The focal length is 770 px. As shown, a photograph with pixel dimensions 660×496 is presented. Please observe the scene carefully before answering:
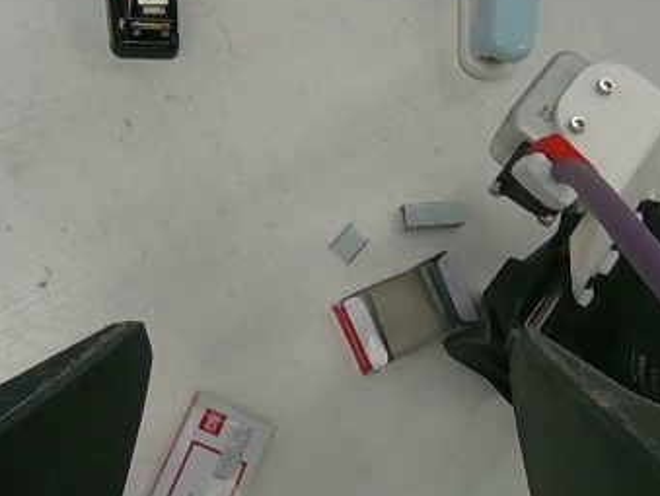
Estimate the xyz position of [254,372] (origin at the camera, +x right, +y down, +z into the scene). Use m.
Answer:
(-0.035, 0.058, 0.360)

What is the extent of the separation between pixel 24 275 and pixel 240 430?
0.12 metres

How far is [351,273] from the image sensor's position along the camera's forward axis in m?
0.39

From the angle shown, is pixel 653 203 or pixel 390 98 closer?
pixel 653 203

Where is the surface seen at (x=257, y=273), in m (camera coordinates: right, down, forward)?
(-0.034, 0.012, 0.371)

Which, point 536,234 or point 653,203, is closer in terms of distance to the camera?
point 653,203

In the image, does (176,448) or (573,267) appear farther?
(176,448)

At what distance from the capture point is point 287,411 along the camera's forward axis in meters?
0.36

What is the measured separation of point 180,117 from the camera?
1.228 feet

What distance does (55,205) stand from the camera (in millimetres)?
346

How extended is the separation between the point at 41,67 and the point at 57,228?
77mm

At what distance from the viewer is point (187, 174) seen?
370mm

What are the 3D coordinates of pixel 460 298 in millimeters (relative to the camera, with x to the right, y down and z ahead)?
(67, 26, 393)

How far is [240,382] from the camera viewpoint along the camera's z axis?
35.6 centimetres

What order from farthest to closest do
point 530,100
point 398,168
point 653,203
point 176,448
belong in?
point 398,168, point 176,448, point 653,203, point 530,100

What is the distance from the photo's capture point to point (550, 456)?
11.9cm

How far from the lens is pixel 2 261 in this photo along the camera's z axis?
334 mm

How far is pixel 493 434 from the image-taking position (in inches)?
15.51

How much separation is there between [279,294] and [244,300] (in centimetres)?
1.8

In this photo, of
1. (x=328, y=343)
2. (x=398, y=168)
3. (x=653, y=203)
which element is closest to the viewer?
(x=653, y=203)

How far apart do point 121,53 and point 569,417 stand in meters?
0.31

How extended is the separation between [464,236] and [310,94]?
0.366 ft

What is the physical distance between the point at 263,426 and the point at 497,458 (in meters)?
0.13
